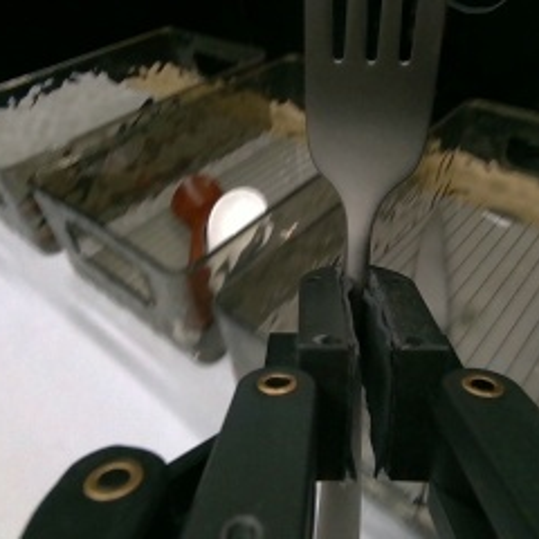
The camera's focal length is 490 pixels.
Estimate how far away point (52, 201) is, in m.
0.292
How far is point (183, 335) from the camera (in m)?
0.278
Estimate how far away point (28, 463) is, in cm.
24.9
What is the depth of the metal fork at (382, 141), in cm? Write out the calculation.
Physical size ≈ 2.2 cm
Edges: (308, 141), (423, 141)
Size in the image = 423 − 308 = 115 px
Distance from the camera = focal length × physical size / size in the image = 490 × 2.2 / 115 = 9.4 cm
